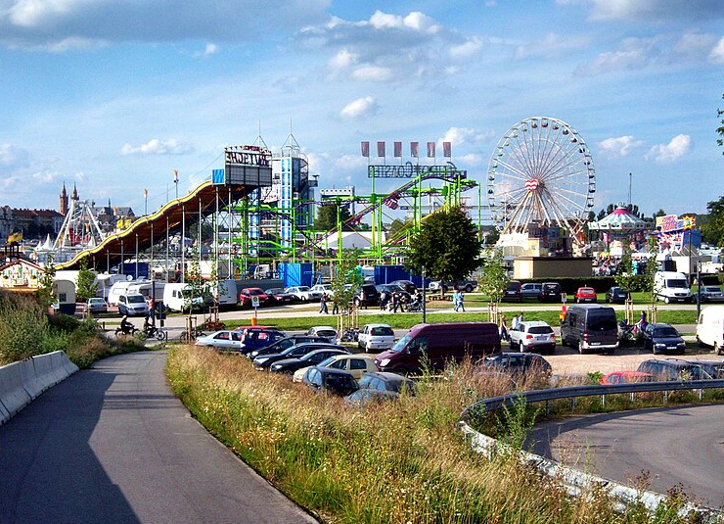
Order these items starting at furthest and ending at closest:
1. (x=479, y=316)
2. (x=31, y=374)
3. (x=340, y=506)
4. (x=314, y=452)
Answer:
(x=479, y=316)
(x=31, y=374)
(x=314, y=452)
(x=340, y=506)

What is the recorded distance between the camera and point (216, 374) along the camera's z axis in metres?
18.0

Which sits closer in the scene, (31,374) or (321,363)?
(31,374)

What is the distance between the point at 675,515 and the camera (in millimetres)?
7077

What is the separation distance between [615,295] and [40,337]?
46.2 m

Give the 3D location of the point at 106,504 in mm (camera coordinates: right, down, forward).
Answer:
(-2908, 2759, 9264)

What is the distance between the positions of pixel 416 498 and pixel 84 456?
6559mm

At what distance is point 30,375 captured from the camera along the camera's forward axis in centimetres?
2043

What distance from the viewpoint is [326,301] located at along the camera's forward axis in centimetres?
6172

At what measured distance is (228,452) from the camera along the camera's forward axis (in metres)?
12.7

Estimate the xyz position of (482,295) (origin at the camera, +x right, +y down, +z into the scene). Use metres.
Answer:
(10.71, 2.95, 71.90)

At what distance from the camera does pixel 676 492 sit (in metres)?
7.37

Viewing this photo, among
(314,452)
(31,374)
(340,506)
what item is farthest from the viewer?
(31,374)

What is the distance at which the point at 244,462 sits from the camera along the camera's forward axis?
11925 mm

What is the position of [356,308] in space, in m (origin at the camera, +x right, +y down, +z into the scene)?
(-0.31, 2.70, 47.66)

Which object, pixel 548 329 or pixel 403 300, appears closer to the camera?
pixel 548 329

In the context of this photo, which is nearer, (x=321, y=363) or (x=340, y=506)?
(x=340, y=506)

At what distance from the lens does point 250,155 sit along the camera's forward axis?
7910 centimetres

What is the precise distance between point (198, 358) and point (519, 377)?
8.78 meters

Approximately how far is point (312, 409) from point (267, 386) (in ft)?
9.90

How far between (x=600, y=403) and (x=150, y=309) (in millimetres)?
42025

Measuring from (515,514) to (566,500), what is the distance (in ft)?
2.35

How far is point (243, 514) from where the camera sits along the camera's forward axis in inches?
352
